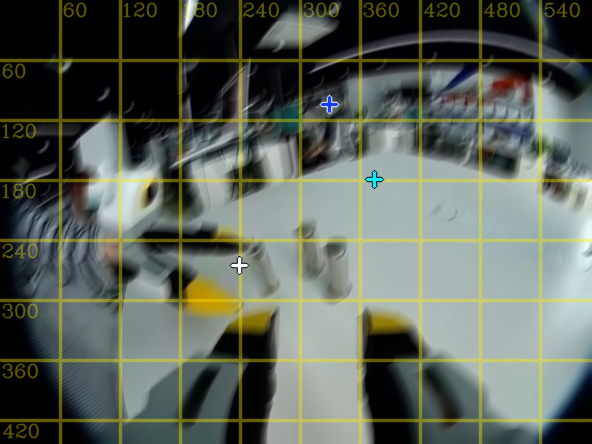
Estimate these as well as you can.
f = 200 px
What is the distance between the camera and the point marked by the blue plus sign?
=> Its depth is about 4.98 m.
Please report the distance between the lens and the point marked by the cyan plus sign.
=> The point marked by the cyan plus sign sits about 0.51 m away.
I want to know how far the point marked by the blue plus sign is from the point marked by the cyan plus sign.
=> It's about 5.67 m.
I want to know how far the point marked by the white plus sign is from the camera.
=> Around 0.27 m.
